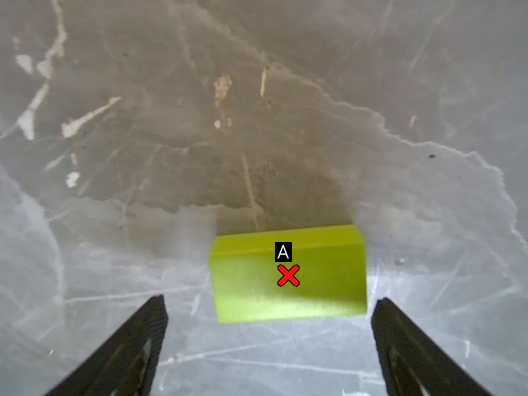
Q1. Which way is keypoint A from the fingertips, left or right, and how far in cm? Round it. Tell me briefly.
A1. It comes to 1 cm right.

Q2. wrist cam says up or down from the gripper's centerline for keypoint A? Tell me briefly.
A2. Up.

